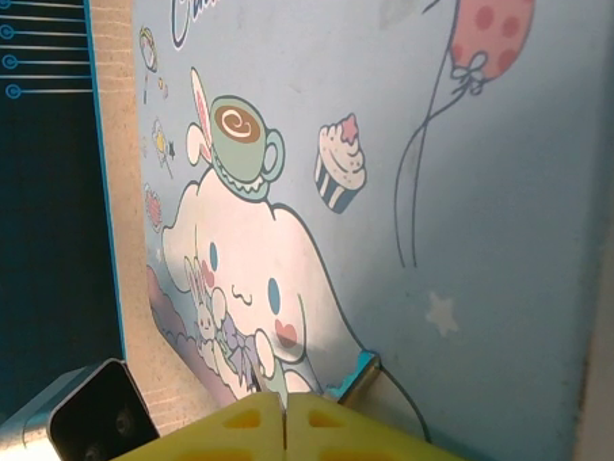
Please report the distance between the lens and the point at (384,259). [cm] Format: JSON -> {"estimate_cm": 7.9}
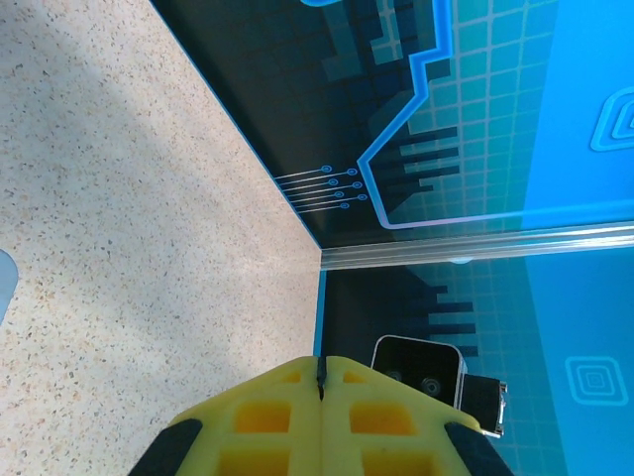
Please report the distance between the lens and the point at (138,195). [cm] Format: JSON -> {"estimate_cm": 35.8}
